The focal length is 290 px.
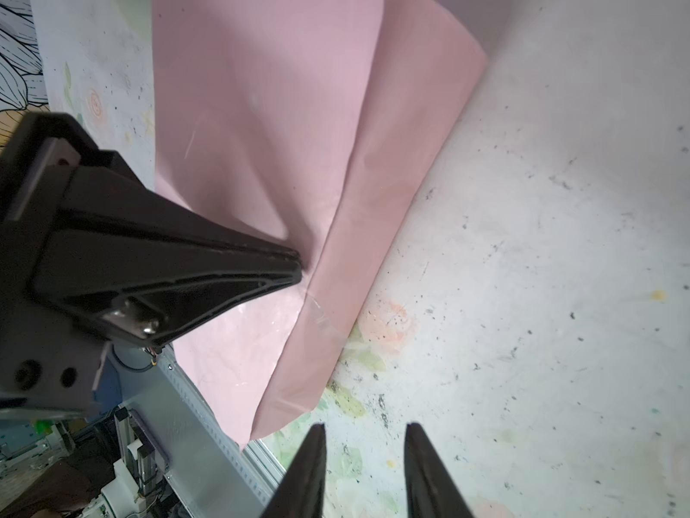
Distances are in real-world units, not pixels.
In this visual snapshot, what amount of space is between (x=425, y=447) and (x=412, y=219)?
0.129m

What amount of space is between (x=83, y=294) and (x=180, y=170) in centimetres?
9.6

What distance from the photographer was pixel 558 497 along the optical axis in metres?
0.165

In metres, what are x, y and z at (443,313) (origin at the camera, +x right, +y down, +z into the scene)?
(0.065, 0.034, 0.184)

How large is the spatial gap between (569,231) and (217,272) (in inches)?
6.26

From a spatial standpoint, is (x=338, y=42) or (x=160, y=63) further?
(x=160, y=63)

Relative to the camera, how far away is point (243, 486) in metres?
0.463

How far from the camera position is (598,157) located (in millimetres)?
122

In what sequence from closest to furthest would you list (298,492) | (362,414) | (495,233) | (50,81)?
(298,492) → (495,233) → (362,414) → (50,81)

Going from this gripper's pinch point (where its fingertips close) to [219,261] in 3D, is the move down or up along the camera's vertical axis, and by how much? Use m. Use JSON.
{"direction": "up", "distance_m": 0.054}

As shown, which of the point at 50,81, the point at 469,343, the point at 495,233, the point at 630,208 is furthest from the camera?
the point at 50,81

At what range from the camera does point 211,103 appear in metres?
0.143

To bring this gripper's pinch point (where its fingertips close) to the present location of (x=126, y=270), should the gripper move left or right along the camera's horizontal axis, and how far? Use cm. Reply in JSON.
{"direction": "left", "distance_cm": 7.7}

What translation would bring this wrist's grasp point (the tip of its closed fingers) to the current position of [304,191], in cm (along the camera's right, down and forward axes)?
(-2.2, -8.1, 3.2)

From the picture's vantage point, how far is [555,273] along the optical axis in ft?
0.463

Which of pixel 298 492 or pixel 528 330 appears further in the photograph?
pixel 528 330

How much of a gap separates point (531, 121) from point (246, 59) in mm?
128

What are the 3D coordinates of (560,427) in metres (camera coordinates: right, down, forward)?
(0.126, 0.092, 0.156)

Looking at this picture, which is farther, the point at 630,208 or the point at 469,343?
the point at 469,343

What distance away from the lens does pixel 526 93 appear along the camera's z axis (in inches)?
5.24

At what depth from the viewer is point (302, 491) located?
0.209 ft

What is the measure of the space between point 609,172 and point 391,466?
0.841ft

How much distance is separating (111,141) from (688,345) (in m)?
0.580

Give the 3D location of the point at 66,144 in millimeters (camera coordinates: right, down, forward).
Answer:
(-109, -42, 125)

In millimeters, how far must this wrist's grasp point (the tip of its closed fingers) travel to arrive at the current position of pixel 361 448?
208

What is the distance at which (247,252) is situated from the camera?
0.120 meters

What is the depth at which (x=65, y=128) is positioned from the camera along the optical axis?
125 mm
